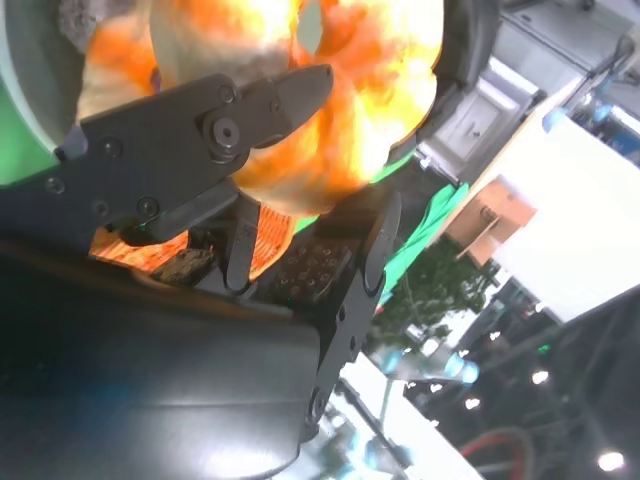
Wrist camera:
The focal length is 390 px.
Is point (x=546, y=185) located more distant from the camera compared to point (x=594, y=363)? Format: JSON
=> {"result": false}
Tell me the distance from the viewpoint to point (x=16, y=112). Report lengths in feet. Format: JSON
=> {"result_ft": 0.7}
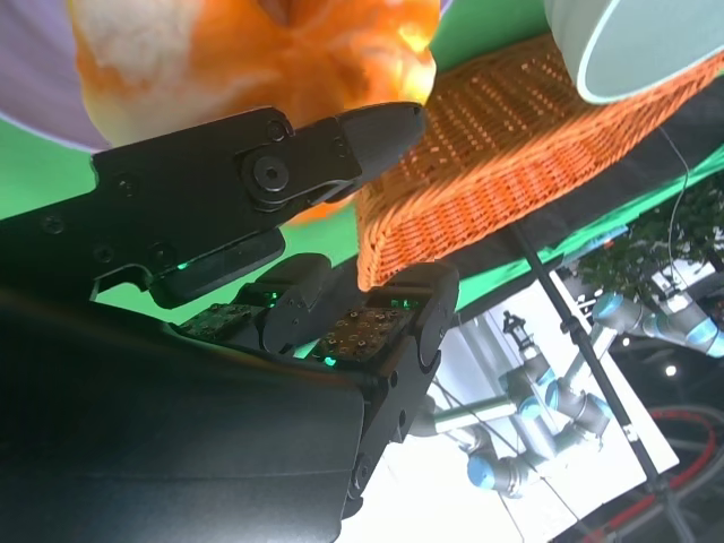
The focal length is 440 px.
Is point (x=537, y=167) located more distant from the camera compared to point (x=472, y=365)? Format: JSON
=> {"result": false}
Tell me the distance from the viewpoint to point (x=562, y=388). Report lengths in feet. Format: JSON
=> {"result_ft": 5.4}
